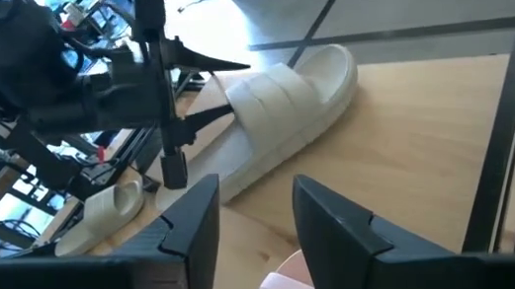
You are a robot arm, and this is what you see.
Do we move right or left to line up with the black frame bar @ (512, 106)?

Going by the photo, right.

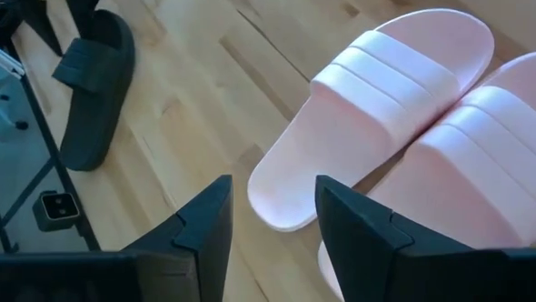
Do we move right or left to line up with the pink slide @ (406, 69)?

Going by the photo, right.

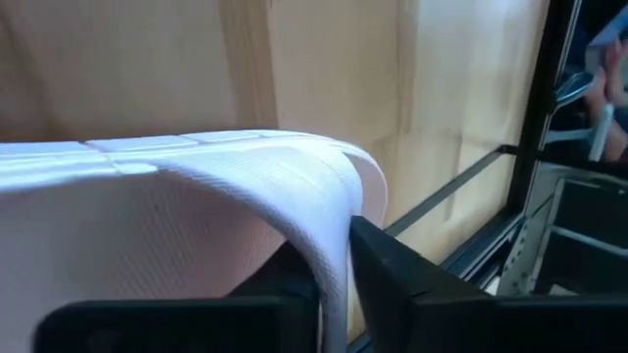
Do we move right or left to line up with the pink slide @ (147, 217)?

Going by the photo, left.

